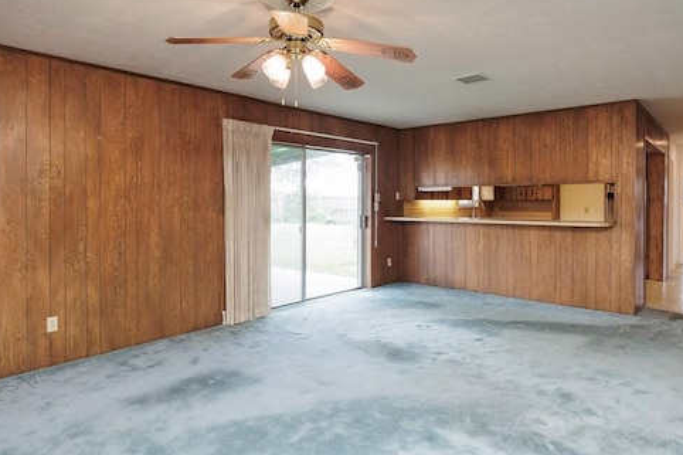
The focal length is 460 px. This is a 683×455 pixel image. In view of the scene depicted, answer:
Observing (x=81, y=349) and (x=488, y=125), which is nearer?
(x=81, y=349)

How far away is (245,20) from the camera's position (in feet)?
9.51

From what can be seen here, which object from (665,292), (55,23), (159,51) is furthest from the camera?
(665,292)

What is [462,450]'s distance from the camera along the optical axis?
8.12 feet

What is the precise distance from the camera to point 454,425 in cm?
273

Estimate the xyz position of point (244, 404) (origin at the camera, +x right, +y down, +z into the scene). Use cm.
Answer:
(-62, 114, 306)

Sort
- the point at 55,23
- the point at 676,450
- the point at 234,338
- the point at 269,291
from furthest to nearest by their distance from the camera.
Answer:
the point at 269,291
the point at 234,338
the point at 55,23
the point at 676,450

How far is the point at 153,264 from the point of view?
443cm

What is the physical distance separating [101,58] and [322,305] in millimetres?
3573

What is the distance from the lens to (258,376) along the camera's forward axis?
11.6 ft

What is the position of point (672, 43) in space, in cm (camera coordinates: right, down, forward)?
(241, -134, 319)

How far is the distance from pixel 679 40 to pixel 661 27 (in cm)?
37

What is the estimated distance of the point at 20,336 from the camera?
3.68m

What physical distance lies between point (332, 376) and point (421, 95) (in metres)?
3.07

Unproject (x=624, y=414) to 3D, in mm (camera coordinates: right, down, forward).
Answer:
(1738, 1145, 2826)

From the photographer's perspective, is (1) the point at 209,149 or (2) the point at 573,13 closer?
(2) the point at 573,13

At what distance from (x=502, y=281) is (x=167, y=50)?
499cm

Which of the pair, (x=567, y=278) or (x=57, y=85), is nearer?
(x=57, y=85)

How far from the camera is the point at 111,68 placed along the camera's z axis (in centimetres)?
402

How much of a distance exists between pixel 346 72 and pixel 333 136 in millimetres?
3414

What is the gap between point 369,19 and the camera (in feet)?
9.24

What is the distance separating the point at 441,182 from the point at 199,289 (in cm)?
383

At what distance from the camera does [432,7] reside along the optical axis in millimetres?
2657
